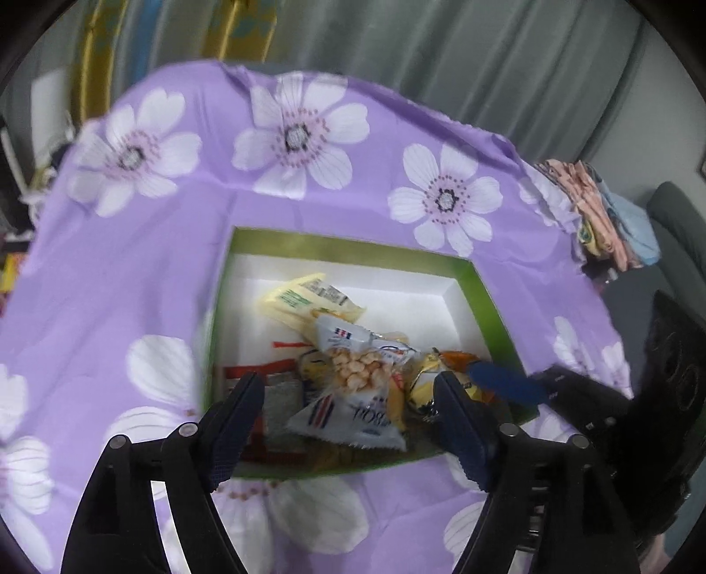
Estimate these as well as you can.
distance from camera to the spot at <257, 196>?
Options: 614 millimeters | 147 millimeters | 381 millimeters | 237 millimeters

381 millimeters

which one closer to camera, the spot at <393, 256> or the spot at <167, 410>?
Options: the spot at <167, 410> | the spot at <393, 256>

the spot at <167, 410>

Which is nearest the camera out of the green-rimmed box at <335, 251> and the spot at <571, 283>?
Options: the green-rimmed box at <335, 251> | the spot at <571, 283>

the green-rimmed box at <335, 251>

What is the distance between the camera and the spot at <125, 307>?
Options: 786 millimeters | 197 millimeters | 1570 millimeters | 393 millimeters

197 millimeters

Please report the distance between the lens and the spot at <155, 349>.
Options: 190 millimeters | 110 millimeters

190 millimeters

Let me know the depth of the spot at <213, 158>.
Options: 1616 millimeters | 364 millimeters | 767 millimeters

364 millimeters

